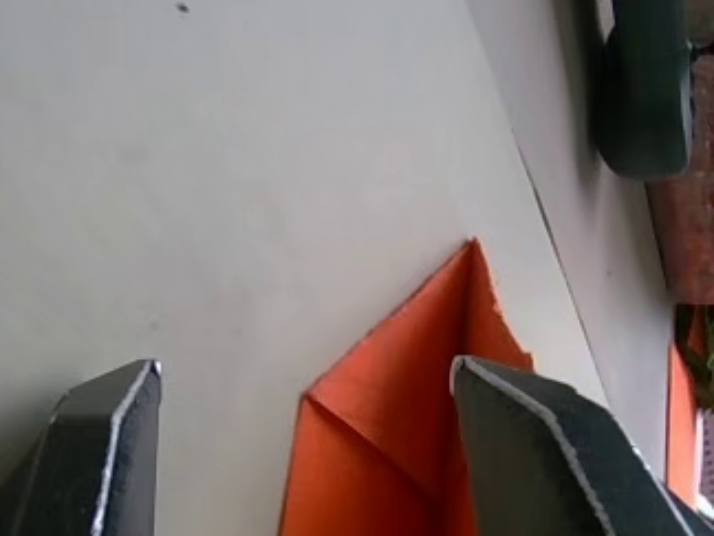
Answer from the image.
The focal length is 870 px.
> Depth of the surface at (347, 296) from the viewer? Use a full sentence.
From where the picture was taken, the surface at (347, 296) is about 0.149 metres away.
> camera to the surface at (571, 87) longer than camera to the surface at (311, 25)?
Yes
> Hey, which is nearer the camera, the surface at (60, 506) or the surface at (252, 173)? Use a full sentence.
Comparing how far the surface at (60, 506) and the surface at (252, 173) are from the camera, the nearer is the surface at (60, 506).
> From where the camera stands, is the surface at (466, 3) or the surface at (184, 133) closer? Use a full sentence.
In the comparison between the surface at (466, 3) and the surface at (184, 133), the closer to the camera is the surface at (184, 133).
